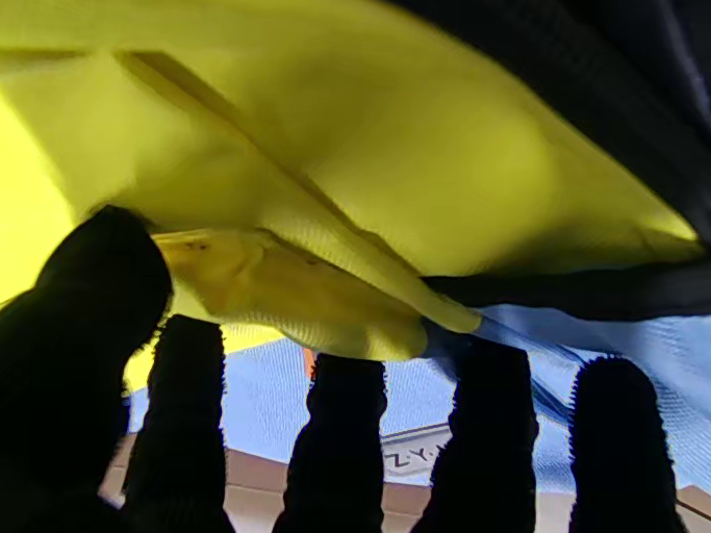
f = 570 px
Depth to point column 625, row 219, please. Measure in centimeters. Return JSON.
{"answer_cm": 9.1}
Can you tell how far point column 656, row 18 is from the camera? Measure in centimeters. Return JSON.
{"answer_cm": 7.5}
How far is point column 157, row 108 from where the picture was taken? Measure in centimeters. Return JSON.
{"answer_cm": 8.5}
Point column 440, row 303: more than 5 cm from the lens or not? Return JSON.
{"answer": true}
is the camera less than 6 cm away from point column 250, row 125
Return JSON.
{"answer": false}
